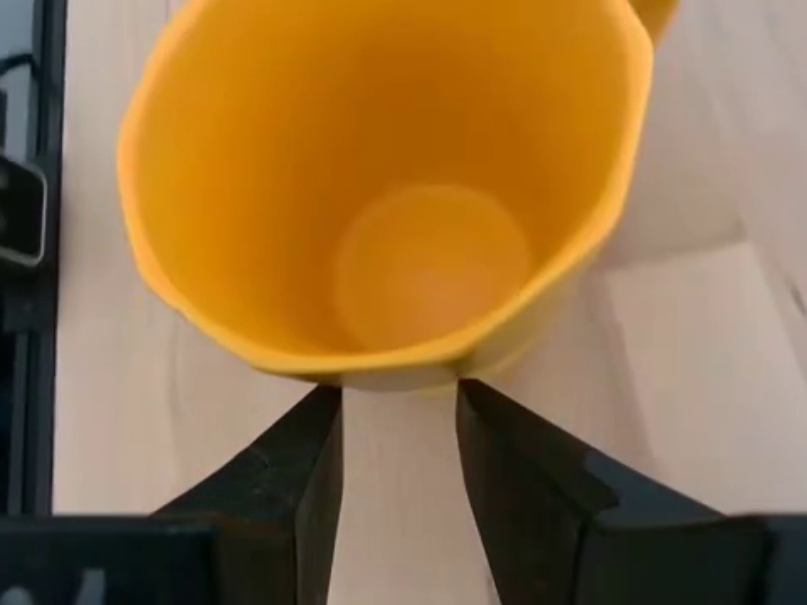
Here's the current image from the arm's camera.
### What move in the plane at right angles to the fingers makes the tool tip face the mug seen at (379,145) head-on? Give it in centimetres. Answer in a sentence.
The end effector points straight at the mug seen at (379,145) after shifting 0.4 centimeters to the left and 4.5 centimeters up.

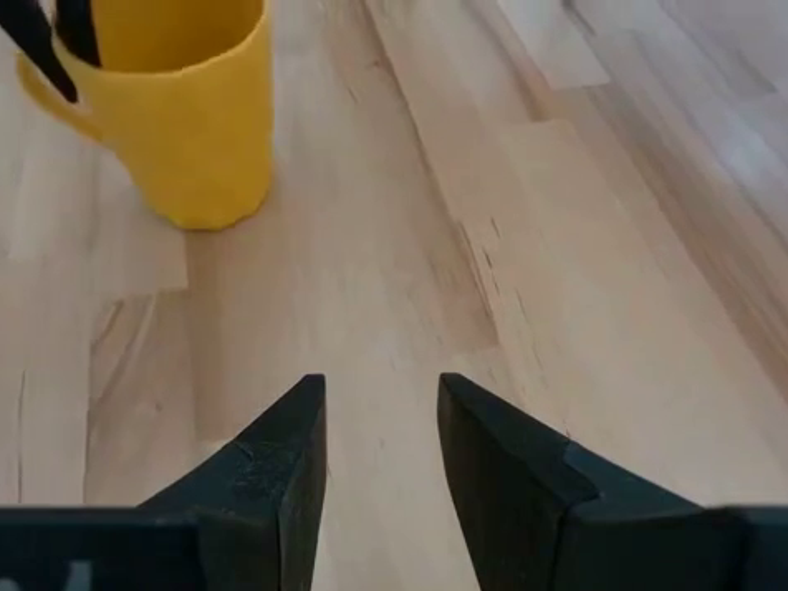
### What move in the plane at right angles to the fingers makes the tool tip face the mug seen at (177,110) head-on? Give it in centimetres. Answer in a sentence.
The end effector points straight at the mug seen at (177,110) after shifting 7.4 centimeters to the left and 5.2 centimeters up.

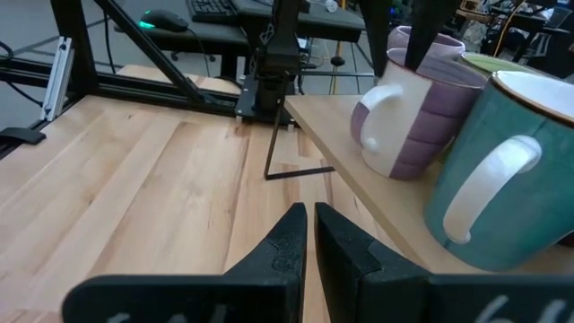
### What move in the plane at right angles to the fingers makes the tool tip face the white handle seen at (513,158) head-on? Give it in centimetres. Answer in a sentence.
The end effector points straight at the white handle seen at (513,158) after shifting 10.6 centimeters to the right and 0.6 centimeters up.

